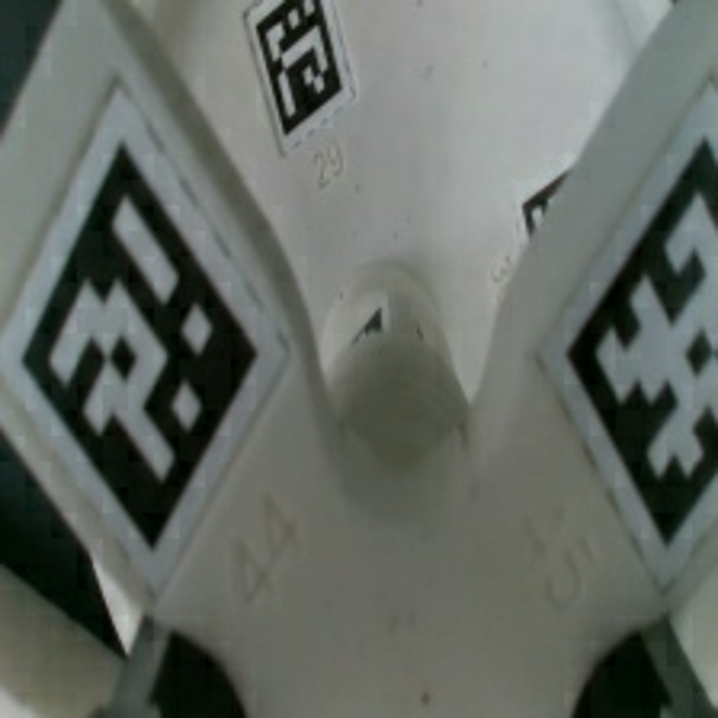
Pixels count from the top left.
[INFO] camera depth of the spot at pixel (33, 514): 7.7 inches
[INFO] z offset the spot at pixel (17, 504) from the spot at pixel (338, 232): 1.1 inches
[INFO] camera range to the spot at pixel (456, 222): 6.4 inches
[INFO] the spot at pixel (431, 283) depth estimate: 6.6 inches
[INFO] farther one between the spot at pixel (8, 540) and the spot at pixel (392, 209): The spot at pixel (8, 540)
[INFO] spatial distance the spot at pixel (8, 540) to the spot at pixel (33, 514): 0.5 inches
